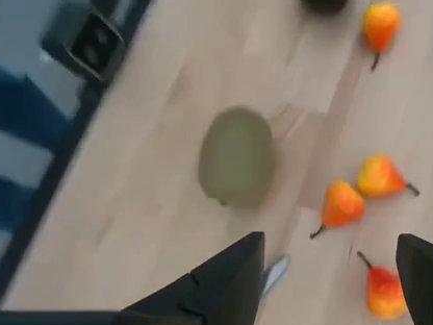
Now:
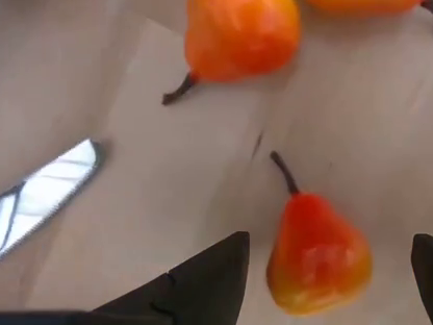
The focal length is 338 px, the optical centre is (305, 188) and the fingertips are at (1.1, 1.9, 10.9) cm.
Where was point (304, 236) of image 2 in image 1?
[378, 282]
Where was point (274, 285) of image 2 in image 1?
[369, 304]
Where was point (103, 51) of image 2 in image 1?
[286, 221]
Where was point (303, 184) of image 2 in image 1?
[372, 263]
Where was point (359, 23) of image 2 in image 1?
[384, 197]
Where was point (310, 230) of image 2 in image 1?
[380, 280]
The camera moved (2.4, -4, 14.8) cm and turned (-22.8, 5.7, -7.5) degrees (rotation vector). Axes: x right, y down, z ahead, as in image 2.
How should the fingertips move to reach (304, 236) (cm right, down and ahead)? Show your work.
In image 1: (378, 282)
Lens distortion: small
Corrected for the turn = (378, 282) rotated by (22.8, -5.7, 7.5) degrees = (338, 151)
Parallax in y = 151 − 236 = -85 px
Pixels from centre = 151 − 188 = -37 px
Depth = (focal length × move down − pixels from centre × move ahead) ÷ parallax = (338 × (-4) − (-37) × 14.8) ÷ (-85) = (-1352 − (-547.6)) ÷ (-85) = -804.4 ÷ (-85) = 9.5 cm
Right of the camera = (x − centre x) × depth ÷ focal length = (304 − 305) × 9.5 ÷ 338 = 0.0 cm
Down from the camera = (y − centre y) × depth ÷ focal length = (236 − 188) × 9.5 ÷ 338 = 1.3 cm
Offset = (right, down, depth) − fingertips = (0.0, 1.3, 9.5) − (1.1, 1.9, 10.9) = (-1.1, -0.6, -1.4) cm
Would the fingertips close on that exact spot? yes
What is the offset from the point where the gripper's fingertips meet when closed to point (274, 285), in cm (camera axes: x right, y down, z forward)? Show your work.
In image 1: (369, 304)
Lens distortion: small
Corrected for the turn = (369, 304) rotated by (22.8, -5.7, 7.5) degrees = (326, 170)
Parallax in y = 170 − 285 = -115 px
Pixels from centre = 170 − 188 = -18 px
Depth = (focal length × move down − pixels from centre × move ahead) ÷ parallax = (338 × (-4) − (-18) × 14.8) ÷ (-115) = (-1352 − (-266.4)) ÷ (-115) = -1085.6 ÷ (-115) = 9.4 cm
Right of the camera = (x − centre x) × depth ÷ focal length = (274 − 305) × 9.4 ÷ 338 = -0.9 cm
Down from the camera = (y − centre y) × depth ÷ focal length = (285 − 188) × 9.4 ÷ 338 = 2.7 cm
Offset = (right, down, depth) − fingertips = (-0.9, 2.7, 9.4) − (1.1, 1.9, 10.9) = (-2.0, 0.8, -1.5) cm
Would the fingertips close on that exact spot? yes
